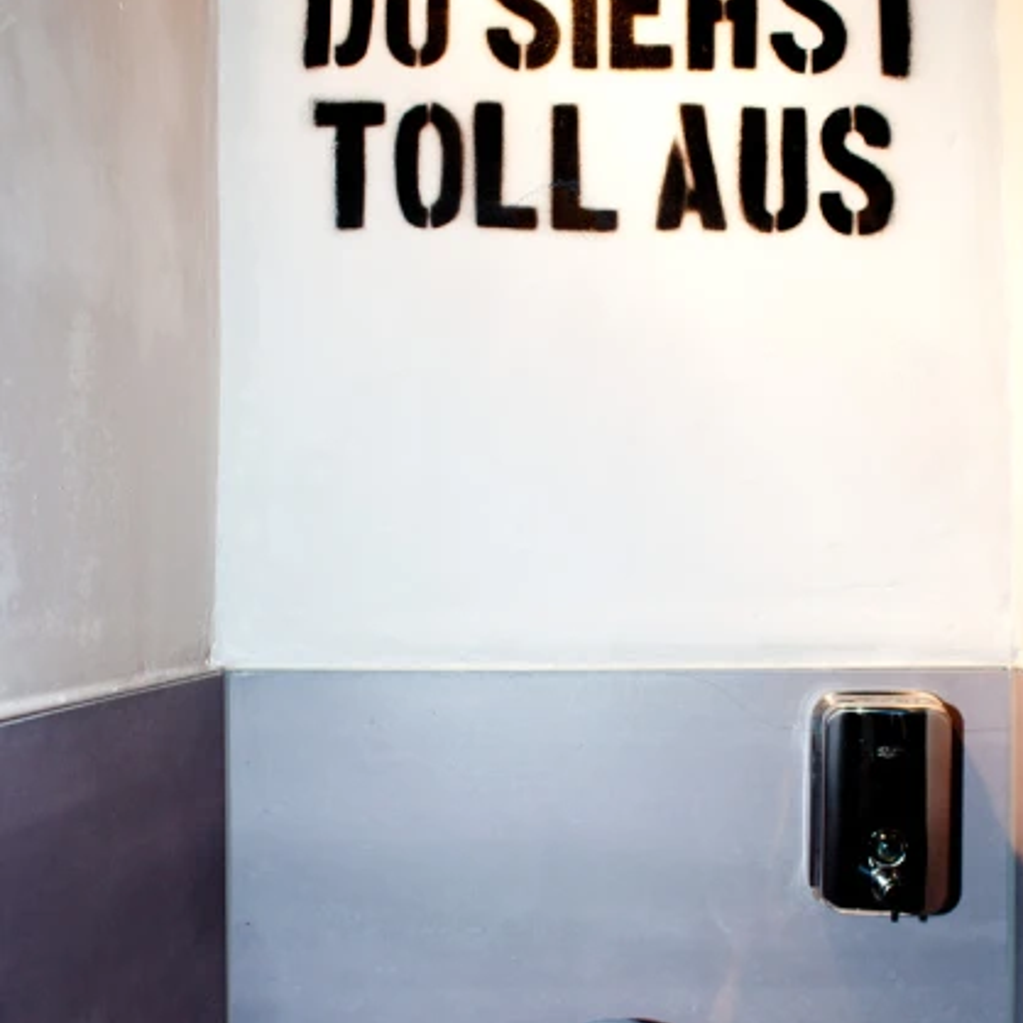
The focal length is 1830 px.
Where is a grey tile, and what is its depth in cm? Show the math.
Pixel: (591, 892)
Edge pixels: (231, 855), (1002, 936)
Apparent size = √((1002 - 231)² + (936 - 855)²) = 775 px
Real size ≈ 59.8 cm
Depth = focal length · real size / apparent size = 1830 · 59.8 / 775 = 141.2 cm
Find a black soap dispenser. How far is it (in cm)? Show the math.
Pixel: (884, 803)
Edge pixels: (879, 693), (889, 916)
Apparent size = √((889 - 879)² + (916 - 693)²) = 223 px
Real size ≈ 16.5 cm
Depth = focal length · real size / apparent size = 1830 · 16.5 / 223 = 135.4 cm
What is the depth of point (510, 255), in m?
1.428
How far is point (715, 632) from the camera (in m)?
1.423
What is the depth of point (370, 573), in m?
1.430
